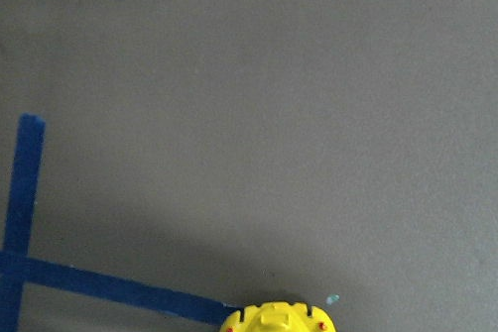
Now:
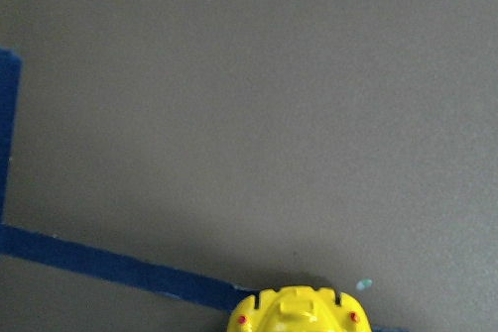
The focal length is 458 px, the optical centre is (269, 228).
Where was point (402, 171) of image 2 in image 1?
[359, 205]
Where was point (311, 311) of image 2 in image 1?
[286, 322]
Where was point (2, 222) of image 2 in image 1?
[27, 256]
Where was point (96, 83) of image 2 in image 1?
[106, 140]
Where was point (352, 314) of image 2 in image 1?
[321, 324]
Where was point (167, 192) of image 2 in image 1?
[165, 227]
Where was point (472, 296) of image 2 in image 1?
[424, 307]
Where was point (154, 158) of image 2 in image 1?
[154, 199]
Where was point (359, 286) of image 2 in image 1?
[328, 301]
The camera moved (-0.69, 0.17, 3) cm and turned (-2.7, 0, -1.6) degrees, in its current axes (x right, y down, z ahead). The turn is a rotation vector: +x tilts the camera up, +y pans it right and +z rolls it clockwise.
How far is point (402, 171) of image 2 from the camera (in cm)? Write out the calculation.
In image 1: (359, 205)
Lens distortion: small
Without the rotation = (359, 205) rotated by (2.7, 0, 1.6) degrees = (360, 186)
Disparity in x = 360 - 402 = -42 px
Pixels from centre = 360 - 269 = 91 px
Depth = (focal length × move right - pixels from centre × move ahead) / disparity = (458 × (-0.69) - 91 × 3) / (-42) = (-316.02 - 273) / (-42) = -589.02 / (-42) = 14.0 cm
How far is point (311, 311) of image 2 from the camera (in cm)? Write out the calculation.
In image 1: (286, 322)
Lens distortion: small
Without the rotation = (286, 322) rotated by (2.7, 0, 1.6) degrees = (284, 300)
Disparity in x = 284 - 311 = -27 px
Pixels from centre = 284 - 269 = 15 px
Depth = (focal length × move right - pixels from centre × move ahead) / disparity = (458 × (-0.69) - 15 × 3) / (-27) = (-316.02 - 45) / (-27) = -361.02 / (-27) = 13.4 cm
